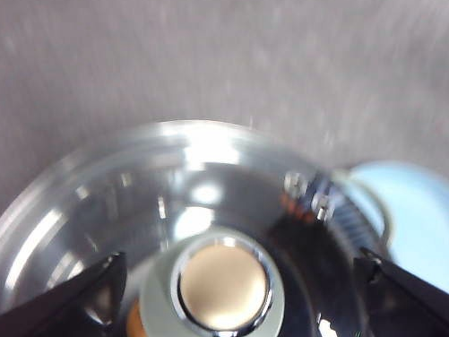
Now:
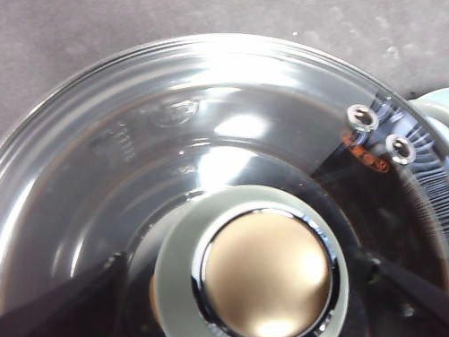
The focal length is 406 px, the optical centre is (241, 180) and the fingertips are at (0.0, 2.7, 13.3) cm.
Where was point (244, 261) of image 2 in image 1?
[207, 277]
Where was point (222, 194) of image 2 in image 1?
[192, 236]
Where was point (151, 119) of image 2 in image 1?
[138, 188]
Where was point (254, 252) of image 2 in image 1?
[214, 270]
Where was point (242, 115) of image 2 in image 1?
[208, 185]
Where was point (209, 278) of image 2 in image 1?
[184, 290]
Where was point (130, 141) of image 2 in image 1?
[120, 203]
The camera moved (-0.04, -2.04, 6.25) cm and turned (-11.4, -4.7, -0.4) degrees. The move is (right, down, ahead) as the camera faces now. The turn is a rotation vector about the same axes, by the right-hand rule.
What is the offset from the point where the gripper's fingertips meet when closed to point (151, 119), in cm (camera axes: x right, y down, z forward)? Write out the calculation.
In image 1: (138, 188)
Lens distortion: small
Corrected for the turn = (138, 188) rotated by (11.4, 4.7, 0.4) degrees = (172, 106)
Parallax in x = 172 - 151 = 21 px
Pixels from centre = 172 - 241 = -69 px
Depth = (focal length * move right - pixels from centre * move ahead) / parallax = (406 * (-0.04) - (-69) * 6.25) / 21 = (-16.24 - (-431.25)) / 21 = 415.01 / 21 = 19.8 cm
Right of the camera = (x - centre x) * depth / focal length = (151 - 241) * 19.8 / 406 = -4.4 cm
Down from the camera = (y - centre y) * depth / focal length = (119 - 180) * 19.8 / 406 = -3.0 cm
Offset = (right, down, depth) - fingertips = (-4.4, -3.0, 19.8) - (0.0, 2.7, 13.3) = (-4.4, -5.7, 6.5) cm
Between the fingers? no
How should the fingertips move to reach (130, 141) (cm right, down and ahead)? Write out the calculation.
In image 1: (120, 203)
Lens distortion: small
Corrected for the turn = (120, 203) rotated by (11.4, 4.7, 0.4) degrees = (155, 121)
Parallax in x = 155 - 130 = 25 px
Pixels from centre = 155 - 241 = -86 px
Depth = (focal length * move right - pixels from centre * move ahead) / parallax = (406 * (-0.04) - (-86) * 6.25) / 25 = (-16.24 - (-537.5)) / 25 = 521.26 / 25 = 20.9 cm
Right of the camera = (x - centre x) * depth / focal length = (130 - 241) * 20.9 / 406 = -5.7 cm
Down from the camera = (y - centre y) * depth / focal length = (141 - 180) * 20.9 / 406 = -2.0 cm
Offset = (right, down, depth) - fingertips = (-5.7, -2.0, 20.9) - (0.0, 2.7, 13.3) = (-5.7, -4.7, 7.6) cm
Between the fingers? no
